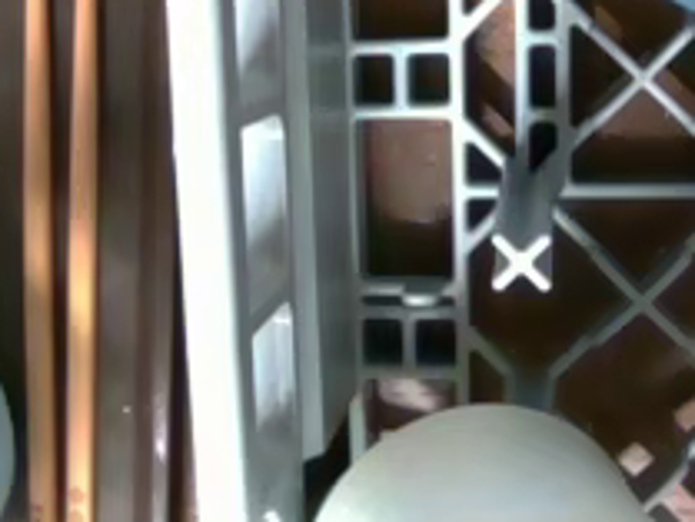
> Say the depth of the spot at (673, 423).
The range from the camera to the spot at (673, 423) is 281 mm.
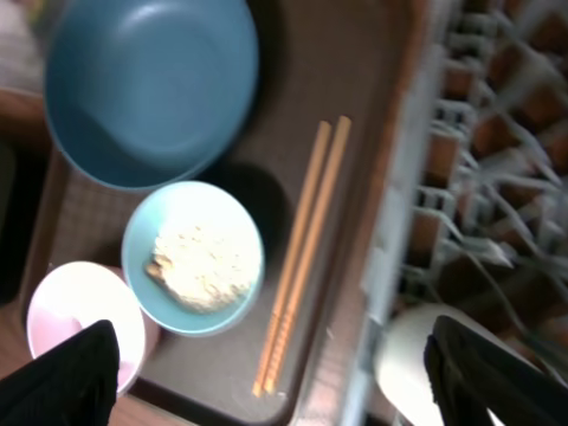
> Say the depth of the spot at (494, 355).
The range from the camera to the spot at (494, 355) is 76 mm.
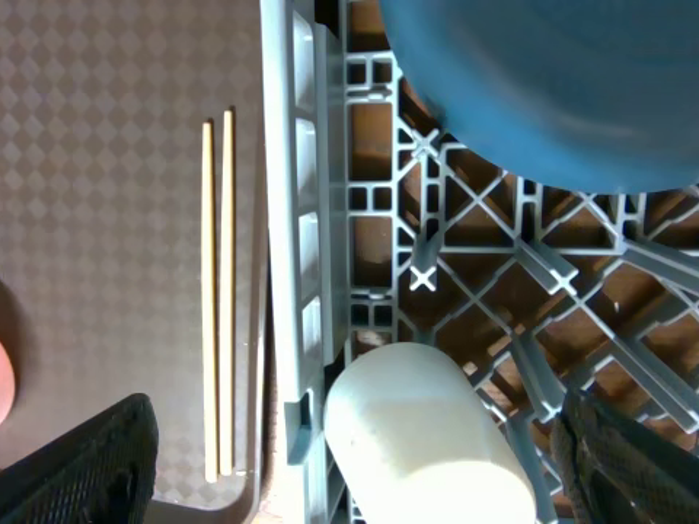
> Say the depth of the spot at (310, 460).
The range from the camera to the spot at (310, 460) is 218 mm.
